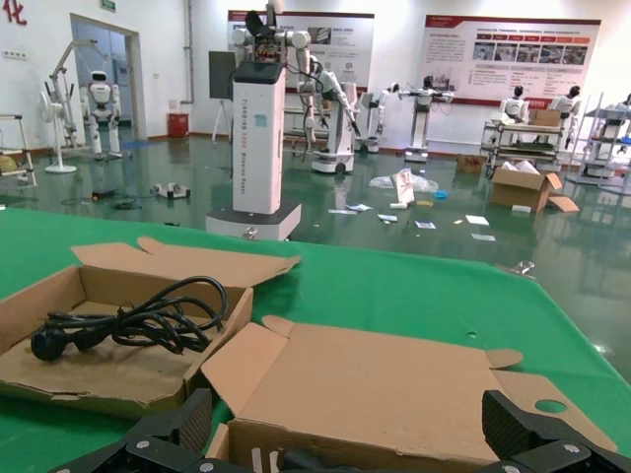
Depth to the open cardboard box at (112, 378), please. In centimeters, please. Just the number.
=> 39.1
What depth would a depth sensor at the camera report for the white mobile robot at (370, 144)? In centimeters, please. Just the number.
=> 670.3
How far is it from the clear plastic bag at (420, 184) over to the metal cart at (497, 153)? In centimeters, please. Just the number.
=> 154.1
